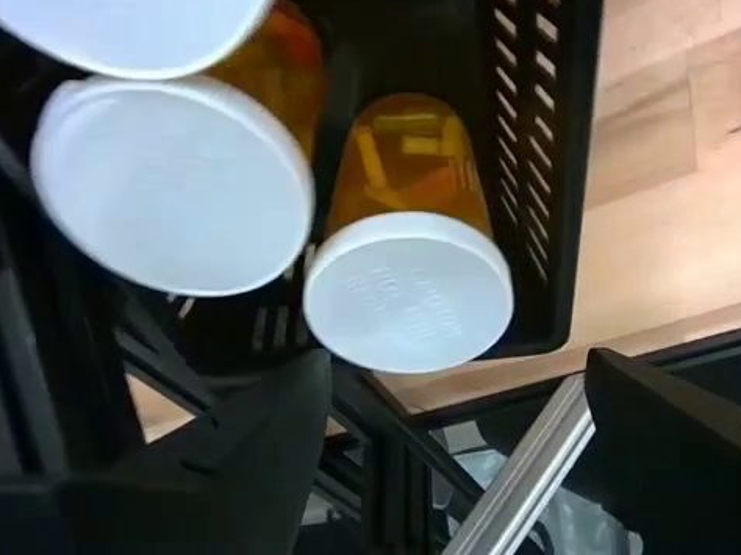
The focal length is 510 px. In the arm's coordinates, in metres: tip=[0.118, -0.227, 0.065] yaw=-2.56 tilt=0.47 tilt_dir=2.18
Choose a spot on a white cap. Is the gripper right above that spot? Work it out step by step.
White cap: at (408, 279)
Where the gripper would land: (460, 344)
Error right in the image ≈ -0.011 m
Error up in the image ≈ 0.017 m
Image right, in the arm's axes = (cos(yaw), sin(yaw)) = (cos(-2.56), sin(-2.56)) = (-0.836, -0.549)
Image up, in the arm's axes = (-sin(yaw), cos(yaw)) = (0.549, -0.836)
Move = error right · image right + error up · image up = -0.011 · (-0.836, -0.549) + 0.017 · (0.549, -0.836) = (0.019, -0.008) m
New position = tip + move = (0.118, -0.227) + (0.019, -0.008) = (0.137, -0.235) m
Distance to move = √(0.019² + (-0.008)²) = 0.021 m
Lined up (within 0.02 m)? 0.021 ≥ 0.02, so no
